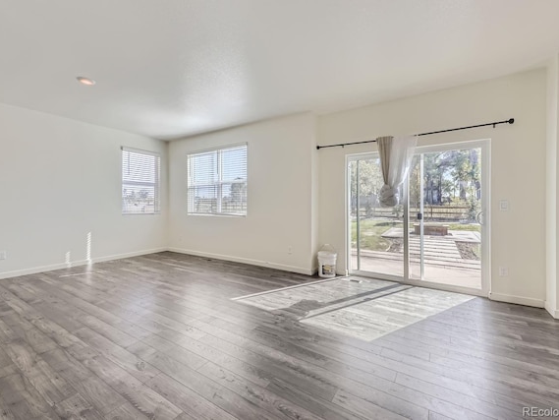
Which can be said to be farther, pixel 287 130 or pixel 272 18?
pixel 287 130

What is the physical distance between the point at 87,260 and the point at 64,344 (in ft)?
11.1

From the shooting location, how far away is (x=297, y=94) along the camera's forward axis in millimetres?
3705

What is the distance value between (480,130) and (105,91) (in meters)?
4.79

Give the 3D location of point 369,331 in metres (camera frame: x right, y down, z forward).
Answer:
(0.80, 1.09, 2.46)

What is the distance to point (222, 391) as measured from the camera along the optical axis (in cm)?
165

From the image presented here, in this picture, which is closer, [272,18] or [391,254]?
[272,18]

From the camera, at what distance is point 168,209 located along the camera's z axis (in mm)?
6485

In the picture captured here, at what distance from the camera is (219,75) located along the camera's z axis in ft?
10.1

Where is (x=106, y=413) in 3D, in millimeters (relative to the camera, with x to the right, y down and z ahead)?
(-950, 1114, 1455)

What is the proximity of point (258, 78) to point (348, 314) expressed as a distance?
281 centimetres

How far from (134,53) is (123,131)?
3.32 metres

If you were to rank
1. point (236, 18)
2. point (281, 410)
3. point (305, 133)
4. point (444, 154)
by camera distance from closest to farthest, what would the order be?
point (281, 410), point (236, 18), point (444, 154), point (305, 133)

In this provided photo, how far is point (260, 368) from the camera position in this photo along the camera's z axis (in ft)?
6.21

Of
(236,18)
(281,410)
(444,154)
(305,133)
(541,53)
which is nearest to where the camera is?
(281,410)

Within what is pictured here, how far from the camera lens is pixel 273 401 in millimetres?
1581

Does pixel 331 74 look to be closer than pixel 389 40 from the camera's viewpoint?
No

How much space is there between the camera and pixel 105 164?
5184 mm

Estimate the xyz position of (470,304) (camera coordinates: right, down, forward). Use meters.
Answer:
(2.16, 1.07, 3.16)

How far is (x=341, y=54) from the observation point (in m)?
2.70

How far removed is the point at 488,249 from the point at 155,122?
17.8ft

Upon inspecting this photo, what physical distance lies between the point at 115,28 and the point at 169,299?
9.16 ft

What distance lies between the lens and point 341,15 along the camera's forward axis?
2134 millimetres
